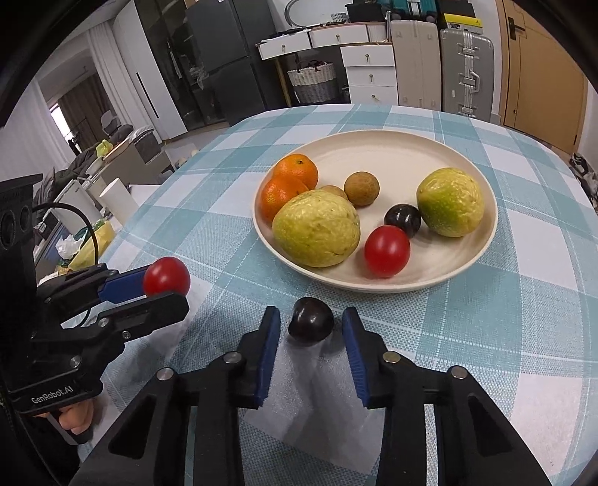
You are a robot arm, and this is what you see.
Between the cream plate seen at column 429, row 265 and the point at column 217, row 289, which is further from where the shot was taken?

point at column 217, row 289

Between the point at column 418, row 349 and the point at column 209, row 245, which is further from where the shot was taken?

point at column 209, row 245

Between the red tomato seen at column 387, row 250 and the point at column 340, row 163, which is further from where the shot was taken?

point at column 340, row 163

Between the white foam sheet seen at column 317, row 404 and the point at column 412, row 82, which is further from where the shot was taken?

point at column 412, row 82

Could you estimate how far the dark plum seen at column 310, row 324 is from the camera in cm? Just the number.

12.1

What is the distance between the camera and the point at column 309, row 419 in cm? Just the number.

10.4

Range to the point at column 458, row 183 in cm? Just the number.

11.7

